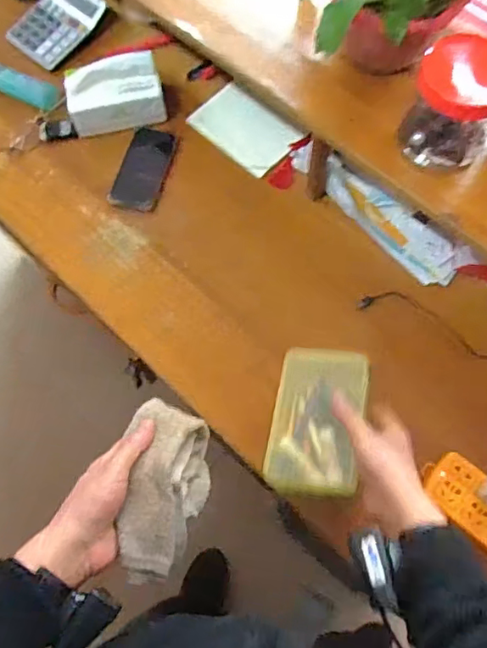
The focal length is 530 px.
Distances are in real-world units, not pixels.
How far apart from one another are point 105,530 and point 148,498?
5.0 cm

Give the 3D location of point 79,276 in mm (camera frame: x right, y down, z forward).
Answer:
(-255, -74, 822)

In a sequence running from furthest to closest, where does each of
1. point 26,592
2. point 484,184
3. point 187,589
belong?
point 187,589, point 484,184, point 26,592

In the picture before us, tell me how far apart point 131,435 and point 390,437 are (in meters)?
0.285

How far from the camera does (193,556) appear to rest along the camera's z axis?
1.402 metres

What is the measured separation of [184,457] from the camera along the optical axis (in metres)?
0.551

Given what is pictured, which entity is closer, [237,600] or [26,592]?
[26,592]

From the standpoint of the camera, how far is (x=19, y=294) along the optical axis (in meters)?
1.992

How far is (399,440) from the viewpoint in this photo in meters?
0.591

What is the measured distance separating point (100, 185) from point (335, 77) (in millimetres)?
431

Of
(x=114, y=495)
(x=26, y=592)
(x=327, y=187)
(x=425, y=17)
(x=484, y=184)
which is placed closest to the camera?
(x=26, y=592)

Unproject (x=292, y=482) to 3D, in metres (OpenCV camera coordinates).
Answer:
(0.060, 0.194, 0.647)

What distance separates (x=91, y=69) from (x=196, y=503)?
2.341 feet

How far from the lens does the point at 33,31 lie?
100.7cm

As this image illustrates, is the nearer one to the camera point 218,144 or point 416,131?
point 416,131

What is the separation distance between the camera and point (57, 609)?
459mm

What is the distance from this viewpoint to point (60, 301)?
36.03 inches

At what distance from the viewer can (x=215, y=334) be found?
78.4cm

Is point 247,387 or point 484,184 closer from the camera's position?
point 484,184

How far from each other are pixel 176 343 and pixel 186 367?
3.8 centimetres

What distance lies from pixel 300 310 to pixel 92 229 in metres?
0.366

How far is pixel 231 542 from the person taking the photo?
144.9cm

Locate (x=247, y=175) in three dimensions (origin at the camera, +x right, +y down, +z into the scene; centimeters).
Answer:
(0.6, -25.1, 89.6)
